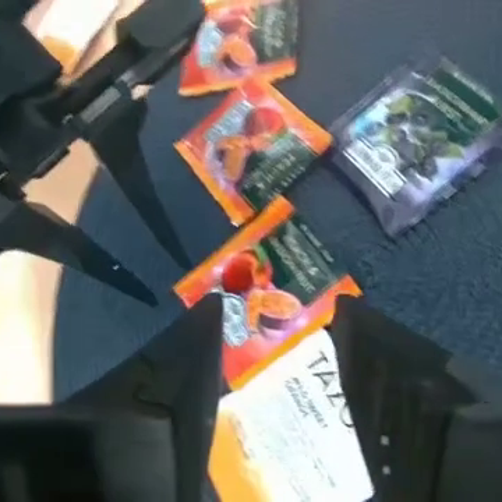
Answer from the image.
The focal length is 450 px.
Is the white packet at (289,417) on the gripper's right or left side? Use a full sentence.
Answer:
Compared with the jaws, the white packet at (289,417) is off to the right.
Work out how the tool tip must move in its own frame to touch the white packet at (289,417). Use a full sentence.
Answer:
Using the gripper's own axes, the move from the fingertips to the white packet at (289,417) is 0.012 m right, 0.080 m down and 0.062 m forward.
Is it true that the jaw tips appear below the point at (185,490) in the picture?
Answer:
No.
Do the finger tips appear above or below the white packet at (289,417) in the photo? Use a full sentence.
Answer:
The finger tips appear above the white packet at (289,417) in the photo.
